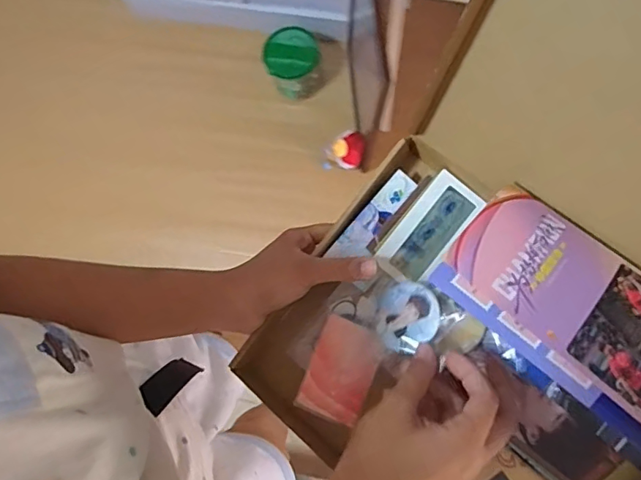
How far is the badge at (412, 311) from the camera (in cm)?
41.3
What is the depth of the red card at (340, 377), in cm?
43.8
